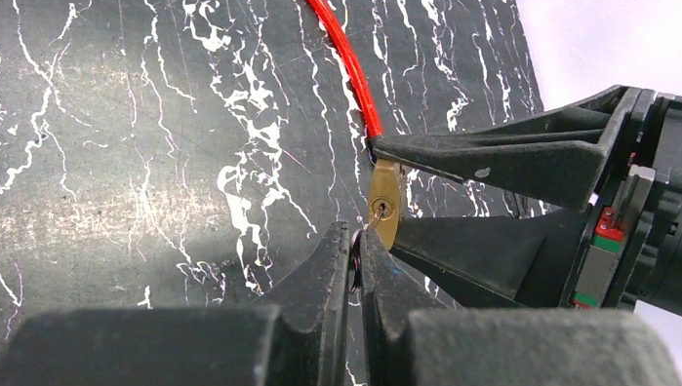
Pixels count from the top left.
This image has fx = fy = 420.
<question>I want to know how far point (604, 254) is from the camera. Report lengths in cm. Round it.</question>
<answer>13 centimetres</answer>
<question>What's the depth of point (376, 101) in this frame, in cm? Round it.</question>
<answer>42 centimetres</answer>
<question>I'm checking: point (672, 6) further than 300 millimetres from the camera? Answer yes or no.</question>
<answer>yes</answer>
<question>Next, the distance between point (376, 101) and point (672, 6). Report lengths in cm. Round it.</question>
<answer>45 centimetres</answer>
